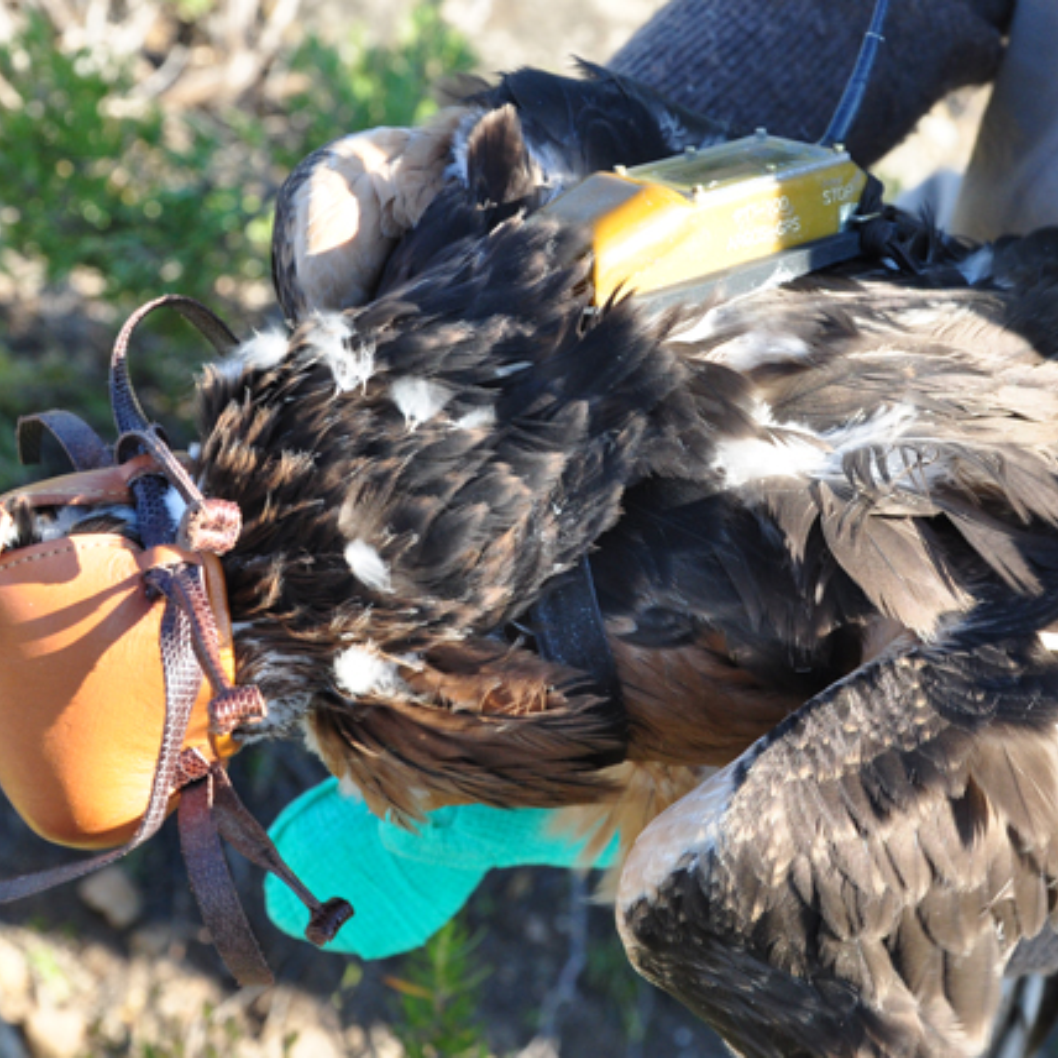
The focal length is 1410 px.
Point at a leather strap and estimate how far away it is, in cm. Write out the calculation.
Position in the image: (218, 883)
Opposite edges: (189, 784), (248, 985)
Apparent size = √((248 - 189)² + (985 - 784)²) = 209 px
Physical size ≈ 4.8 cm
Depth = focal length · physical size / apparent size = 1410 · 4.8 / 209 = 32.4 cm
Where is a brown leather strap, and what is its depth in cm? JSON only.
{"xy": [156, 789], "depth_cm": 31.6}
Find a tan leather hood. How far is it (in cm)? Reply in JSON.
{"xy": [55, 658], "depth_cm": 30.0}
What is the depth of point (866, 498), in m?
0.34
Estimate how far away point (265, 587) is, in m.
0.33
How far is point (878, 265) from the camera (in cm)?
40.5
